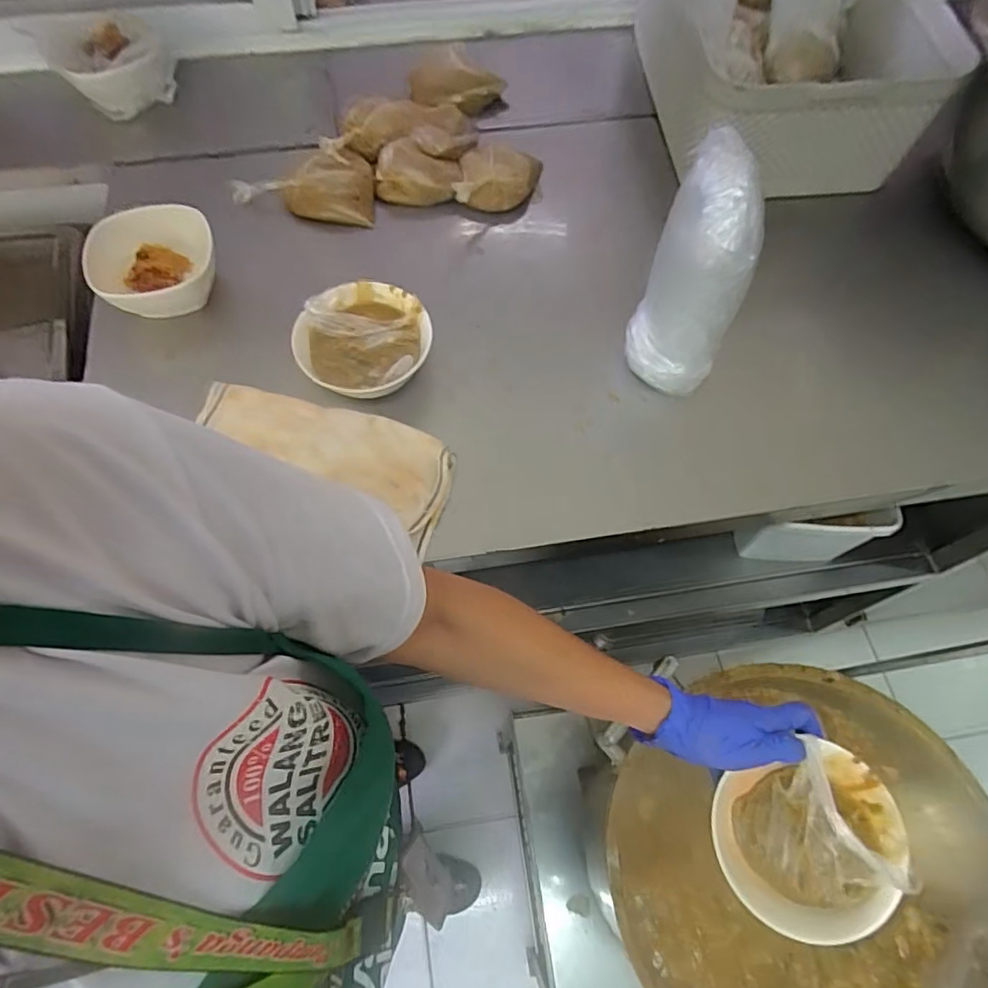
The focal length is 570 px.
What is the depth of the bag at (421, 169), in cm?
73.2
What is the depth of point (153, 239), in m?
0.622
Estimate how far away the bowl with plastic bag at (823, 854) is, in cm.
44.1
